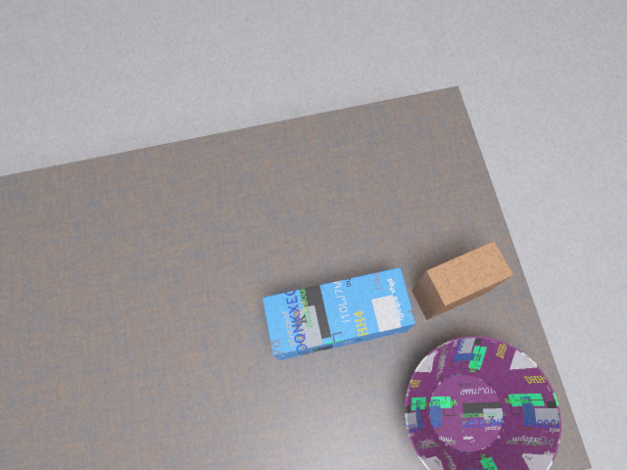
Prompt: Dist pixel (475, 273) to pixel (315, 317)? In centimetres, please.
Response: 20.8

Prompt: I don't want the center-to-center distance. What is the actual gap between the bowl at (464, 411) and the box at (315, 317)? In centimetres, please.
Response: 3.8

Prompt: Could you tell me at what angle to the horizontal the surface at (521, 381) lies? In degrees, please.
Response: 61

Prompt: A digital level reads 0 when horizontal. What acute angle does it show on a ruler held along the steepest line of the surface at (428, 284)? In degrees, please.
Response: 89

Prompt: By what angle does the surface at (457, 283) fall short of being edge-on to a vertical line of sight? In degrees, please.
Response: 90

